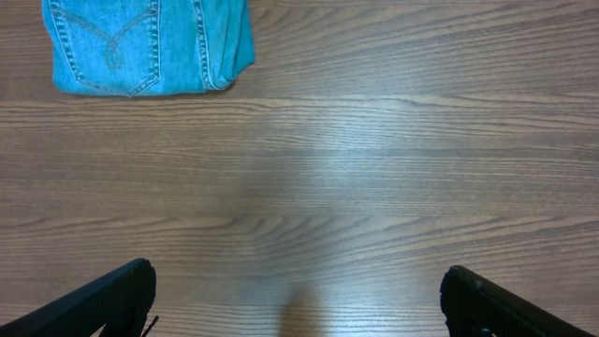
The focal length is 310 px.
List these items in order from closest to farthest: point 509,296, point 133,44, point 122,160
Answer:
point 509,296 < point 133,44 < point 122,160

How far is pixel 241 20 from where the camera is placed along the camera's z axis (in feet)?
1.255

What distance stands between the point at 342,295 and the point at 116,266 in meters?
0.317

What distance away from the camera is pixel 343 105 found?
0.409m

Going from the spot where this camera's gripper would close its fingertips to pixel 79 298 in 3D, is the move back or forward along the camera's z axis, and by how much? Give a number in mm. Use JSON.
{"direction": "back", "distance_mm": 29}

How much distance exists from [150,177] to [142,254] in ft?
0.354

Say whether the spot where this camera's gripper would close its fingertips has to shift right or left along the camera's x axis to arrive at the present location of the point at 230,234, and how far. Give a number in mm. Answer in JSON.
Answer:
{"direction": "left", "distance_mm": 95}

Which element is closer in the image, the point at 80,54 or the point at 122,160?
the point at 80,54

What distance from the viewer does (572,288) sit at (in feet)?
1.320

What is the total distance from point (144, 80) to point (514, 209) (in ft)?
1.682

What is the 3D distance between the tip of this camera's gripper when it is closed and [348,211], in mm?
323

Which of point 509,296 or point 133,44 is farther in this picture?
point 133,44

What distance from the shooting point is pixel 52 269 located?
0.426 meters

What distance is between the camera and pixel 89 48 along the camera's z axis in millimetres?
372

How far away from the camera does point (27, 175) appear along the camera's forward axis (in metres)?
0.426

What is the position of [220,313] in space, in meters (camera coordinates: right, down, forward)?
(-0.111, 0.199, 0.419)

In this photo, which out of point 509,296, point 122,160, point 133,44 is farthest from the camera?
point 122,160

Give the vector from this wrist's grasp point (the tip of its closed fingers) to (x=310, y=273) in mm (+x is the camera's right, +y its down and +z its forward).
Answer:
(14, 109, 319)

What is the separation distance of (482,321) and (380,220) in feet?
1.117

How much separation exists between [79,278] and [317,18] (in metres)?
0.492

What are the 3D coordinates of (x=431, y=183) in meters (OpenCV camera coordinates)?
(0.176, 0.018, 0.407)

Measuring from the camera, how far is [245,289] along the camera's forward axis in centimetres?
41.7

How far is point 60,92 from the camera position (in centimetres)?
42.2

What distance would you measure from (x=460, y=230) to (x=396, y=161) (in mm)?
127

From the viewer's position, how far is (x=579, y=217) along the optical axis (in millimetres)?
401

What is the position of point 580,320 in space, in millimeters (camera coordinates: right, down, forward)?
(373, 201, 402)
